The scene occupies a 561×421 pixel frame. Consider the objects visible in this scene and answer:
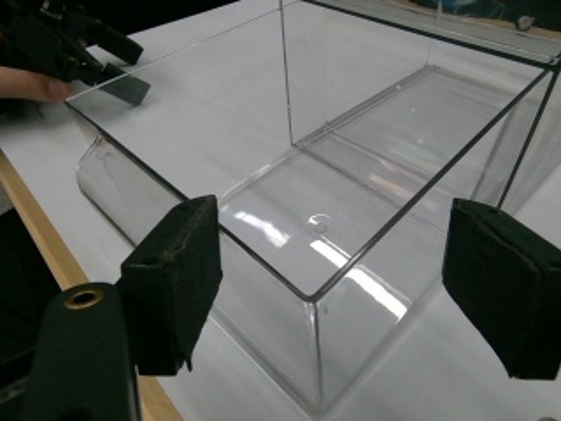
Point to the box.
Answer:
[386,132]

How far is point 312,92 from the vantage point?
267mm

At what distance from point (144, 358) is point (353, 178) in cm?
21.3

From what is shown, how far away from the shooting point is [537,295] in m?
0.065

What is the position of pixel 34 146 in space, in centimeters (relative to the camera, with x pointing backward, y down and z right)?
(-32.8, -5.4, -20.5)

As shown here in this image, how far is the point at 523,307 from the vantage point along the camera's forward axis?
0.225 ft

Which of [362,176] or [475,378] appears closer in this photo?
[475,378]

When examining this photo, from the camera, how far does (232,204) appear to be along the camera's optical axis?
258 mm

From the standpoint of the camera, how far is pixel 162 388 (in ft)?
0.577

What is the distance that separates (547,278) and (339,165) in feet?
0.716

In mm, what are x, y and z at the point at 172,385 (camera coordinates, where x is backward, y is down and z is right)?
(-177, 80, -49)

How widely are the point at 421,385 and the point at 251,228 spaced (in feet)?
0.420

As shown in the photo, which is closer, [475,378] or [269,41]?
[475,378]

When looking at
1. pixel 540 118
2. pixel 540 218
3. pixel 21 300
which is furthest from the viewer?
pixel 21 300

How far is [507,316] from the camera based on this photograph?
0.240ft

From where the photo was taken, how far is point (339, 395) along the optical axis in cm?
16.0

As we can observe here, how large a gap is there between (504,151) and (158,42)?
1.438 feet

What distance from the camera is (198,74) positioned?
0.218 m
